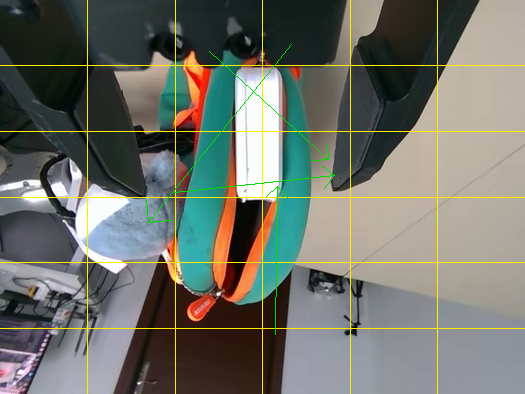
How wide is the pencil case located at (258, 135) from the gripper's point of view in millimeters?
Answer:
~30mm
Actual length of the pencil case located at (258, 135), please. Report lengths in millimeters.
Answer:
~84mm
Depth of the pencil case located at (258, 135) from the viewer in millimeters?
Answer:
~203mm
